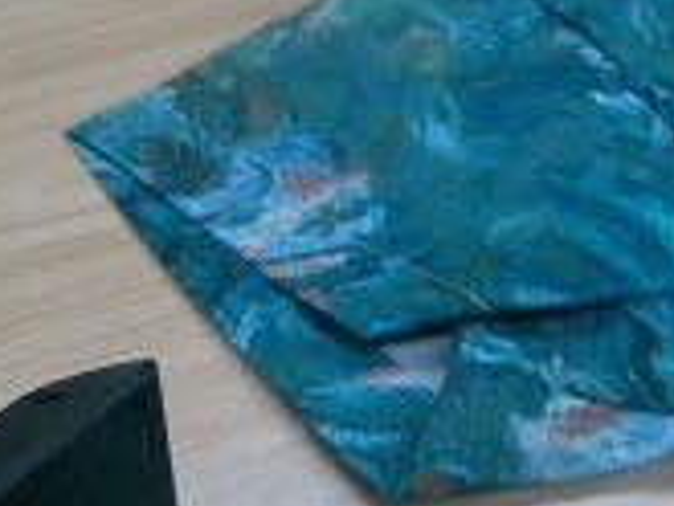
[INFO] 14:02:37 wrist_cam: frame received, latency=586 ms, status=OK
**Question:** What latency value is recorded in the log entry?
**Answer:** 586 ms

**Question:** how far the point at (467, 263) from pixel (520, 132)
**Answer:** 44mm

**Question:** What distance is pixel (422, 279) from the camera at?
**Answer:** 174mm

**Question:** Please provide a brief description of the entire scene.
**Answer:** A piece of patterned fabric, folded or layered with a pointed corner, lies on a light wood-grain surface. Its painterly print is mainly teal and blue, with touches of pink, white and green. A dark, angular object, probably part of the gripper, enters the frame at the lower left.

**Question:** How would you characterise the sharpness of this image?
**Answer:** Soft and somewhat blurry

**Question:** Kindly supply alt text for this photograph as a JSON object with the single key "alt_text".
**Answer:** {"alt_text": "Teal and blue fabric with a painterly print lying on a light wood-grain surface, with a dark angular object at the lower left"}

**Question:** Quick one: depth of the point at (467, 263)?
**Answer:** 177mm

